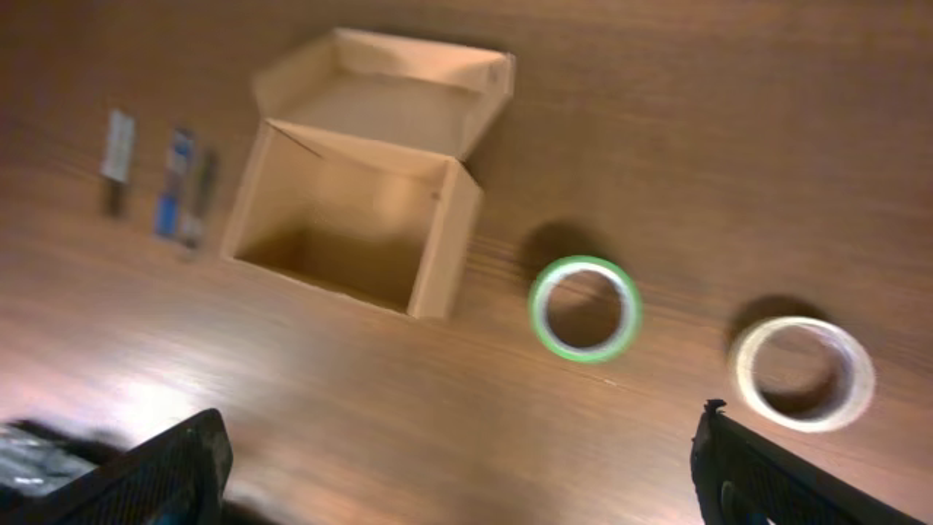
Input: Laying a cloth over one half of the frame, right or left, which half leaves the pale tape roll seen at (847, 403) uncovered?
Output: Left.
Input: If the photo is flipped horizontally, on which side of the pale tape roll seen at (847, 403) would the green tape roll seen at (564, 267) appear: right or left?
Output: Right.
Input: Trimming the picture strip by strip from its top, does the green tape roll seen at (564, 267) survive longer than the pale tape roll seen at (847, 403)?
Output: No.
